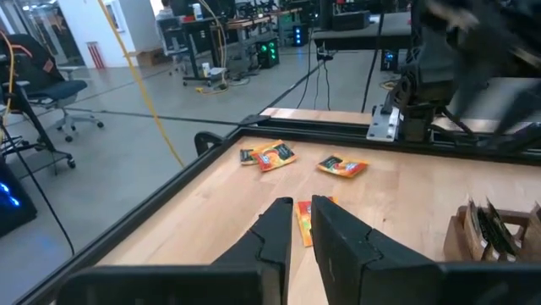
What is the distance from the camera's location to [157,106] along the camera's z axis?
3.774 meters

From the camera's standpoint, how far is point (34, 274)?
145.0 cm

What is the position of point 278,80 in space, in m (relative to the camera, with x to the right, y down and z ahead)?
(0.088, -1.150, 4.199)

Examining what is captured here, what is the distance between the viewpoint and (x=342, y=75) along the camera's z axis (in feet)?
12.643

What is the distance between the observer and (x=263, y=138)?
0.616 meters

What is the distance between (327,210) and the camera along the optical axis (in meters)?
0.088

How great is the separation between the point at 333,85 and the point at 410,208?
3383mm

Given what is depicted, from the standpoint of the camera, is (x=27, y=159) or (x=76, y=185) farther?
(x=27, y=159)

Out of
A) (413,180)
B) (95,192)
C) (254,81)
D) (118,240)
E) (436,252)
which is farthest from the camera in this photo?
(254,81)

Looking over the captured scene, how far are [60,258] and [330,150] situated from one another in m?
1.744

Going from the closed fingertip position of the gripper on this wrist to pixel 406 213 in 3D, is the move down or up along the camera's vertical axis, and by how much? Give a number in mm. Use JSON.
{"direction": "down", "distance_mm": 59}

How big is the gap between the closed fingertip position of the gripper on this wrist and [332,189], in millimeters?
338

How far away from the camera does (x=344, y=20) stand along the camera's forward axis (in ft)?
3.195

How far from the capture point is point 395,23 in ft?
3.109

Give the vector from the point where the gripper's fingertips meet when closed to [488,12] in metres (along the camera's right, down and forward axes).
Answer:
(0.148, -0.124, 0.089)

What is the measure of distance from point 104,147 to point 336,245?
3232 millimetres

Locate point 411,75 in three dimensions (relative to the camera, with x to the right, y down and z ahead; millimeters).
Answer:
(224, -128, 440)

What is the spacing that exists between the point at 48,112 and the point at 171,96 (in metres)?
1.523

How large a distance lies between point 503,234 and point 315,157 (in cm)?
32.2

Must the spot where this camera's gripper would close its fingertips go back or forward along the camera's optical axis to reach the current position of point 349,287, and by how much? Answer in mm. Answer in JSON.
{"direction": "back", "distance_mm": 43}

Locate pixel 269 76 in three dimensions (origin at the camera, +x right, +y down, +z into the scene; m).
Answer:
(-0.057, -1.264, 4.413)

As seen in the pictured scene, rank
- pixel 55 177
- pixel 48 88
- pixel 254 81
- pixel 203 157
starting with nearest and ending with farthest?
pixel 203 157 < pixel 55 177 < pixel 48 88 < pixel 254 81

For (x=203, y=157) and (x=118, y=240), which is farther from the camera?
(x=203, y=157)

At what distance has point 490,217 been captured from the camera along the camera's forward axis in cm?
25.0

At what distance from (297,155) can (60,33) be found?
21.619 feet

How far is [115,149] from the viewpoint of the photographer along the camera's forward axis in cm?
271.8

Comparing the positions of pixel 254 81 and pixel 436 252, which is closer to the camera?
pixel 436 252
